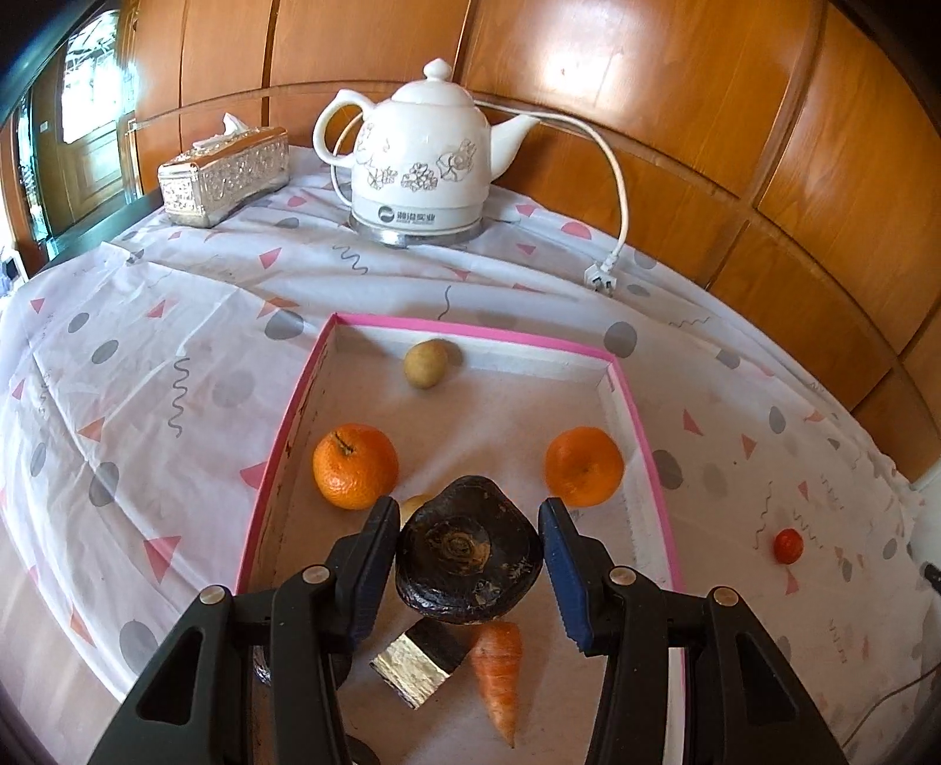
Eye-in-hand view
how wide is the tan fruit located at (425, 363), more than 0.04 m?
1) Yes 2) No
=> 2
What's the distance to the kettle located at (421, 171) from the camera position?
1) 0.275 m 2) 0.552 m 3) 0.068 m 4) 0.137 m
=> 1
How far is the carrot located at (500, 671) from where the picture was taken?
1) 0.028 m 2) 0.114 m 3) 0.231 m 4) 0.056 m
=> 2
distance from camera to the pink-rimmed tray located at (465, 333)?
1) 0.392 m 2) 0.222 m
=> 2
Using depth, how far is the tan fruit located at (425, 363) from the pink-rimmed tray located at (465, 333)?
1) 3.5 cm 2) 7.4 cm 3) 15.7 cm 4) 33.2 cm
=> 1
